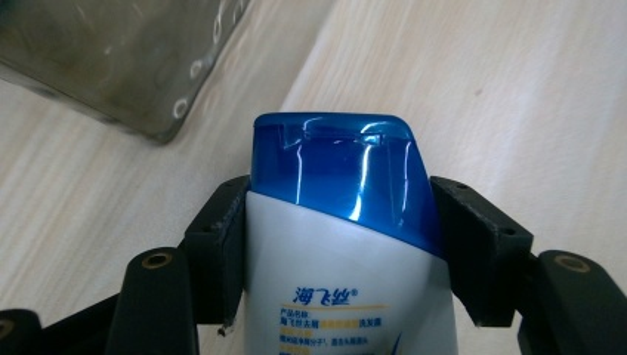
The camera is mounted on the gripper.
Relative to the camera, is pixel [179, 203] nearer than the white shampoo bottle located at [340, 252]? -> no
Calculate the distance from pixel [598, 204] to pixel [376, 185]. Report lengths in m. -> ~0.111 m
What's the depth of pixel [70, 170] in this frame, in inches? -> ~5.0 in
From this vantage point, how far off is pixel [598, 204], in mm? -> ~128 mm
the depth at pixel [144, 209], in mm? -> ~126 mm
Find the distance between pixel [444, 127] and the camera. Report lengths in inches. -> ~5.2 in
